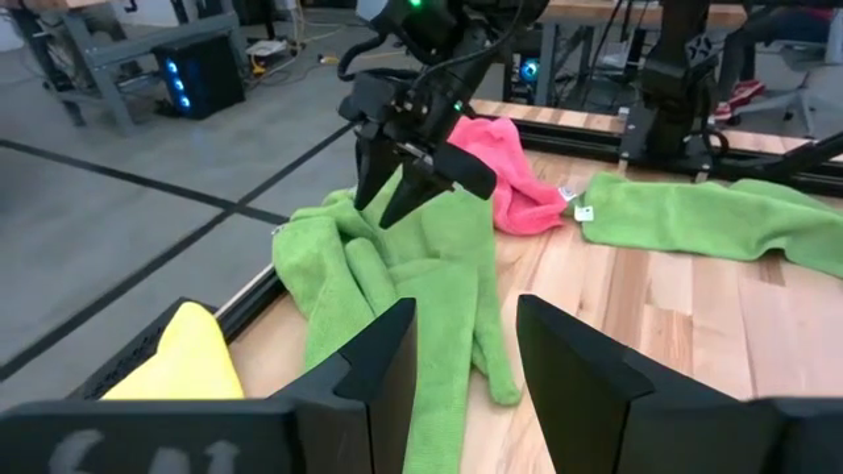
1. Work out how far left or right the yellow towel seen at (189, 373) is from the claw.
Should be 20.7 centimeters to the left.
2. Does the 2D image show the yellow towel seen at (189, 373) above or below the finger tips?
In the 2D image, the yellow towel seen at (189, 373) is below the finger tips.
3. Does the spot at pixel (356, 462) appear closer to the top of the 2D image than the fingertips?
No.
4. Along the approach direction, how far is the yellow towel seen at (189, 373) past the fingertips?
Something like 19.5 centimeters.
